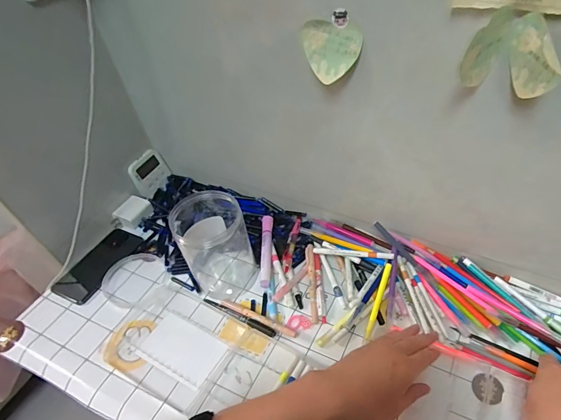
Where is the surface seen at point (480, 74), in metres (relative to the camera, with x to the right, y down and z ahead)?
(0.206, -0.138, 0.368)

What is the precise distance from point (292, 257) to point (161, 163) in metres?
0.354

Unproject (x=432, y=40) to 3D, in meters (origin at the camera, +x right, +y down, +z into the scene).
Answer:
(0.163, -0.178, 0.390)

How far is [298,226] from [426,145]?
278 millimetres

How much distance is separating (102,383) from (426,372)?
453 millimetres

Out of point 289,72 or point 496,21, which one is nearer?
point 496,21

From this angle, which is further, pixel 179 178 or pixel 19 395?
pixel 19 395

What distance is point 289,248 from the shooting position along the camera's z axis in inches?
25.01

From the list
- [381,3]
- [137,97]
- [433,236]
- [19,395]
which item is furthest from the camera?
[19,395]

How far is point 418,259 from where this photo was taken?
1.865 feet

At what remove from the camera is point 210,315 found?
0.580m

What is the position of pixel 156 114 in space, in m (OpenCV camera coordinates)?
(-0.224, -0.173, 0.737)

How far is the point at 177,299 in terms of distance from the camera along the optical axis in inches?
24.02

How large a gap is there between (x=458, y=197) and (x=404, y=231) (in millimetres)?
121

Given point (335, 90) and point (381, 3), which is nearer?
point (381, 3)

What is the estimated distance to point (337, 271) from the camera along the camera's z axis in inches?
23.92

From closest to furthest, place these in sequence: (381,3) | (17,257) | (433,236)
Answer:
(381,3) < (433,236) < (17,257)

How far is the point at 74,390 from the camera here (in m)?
0.529

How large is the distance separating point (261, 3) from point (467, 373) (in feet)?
1.795

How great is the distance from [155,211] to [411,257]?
19.61 inches

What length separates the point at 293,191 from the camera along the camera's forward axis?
0.692 m

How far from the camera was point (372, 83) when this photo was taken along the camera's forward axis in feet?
1.490

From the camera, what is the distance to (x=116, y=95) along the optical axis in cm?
69.9
